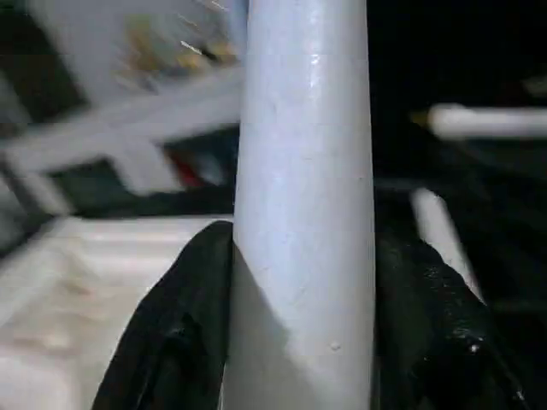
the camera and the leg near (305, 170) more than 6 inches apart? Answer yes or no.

No.

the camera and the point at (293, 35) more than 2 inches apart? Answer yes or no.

Yes.

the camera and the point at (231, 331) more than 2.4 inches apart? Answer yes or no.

Yes.

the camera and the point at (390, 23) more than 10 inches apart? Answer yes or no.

Yes.

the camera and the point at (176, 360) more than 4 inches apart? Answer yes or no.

No.

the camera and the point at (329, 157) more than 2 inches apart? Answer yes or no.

Yes.

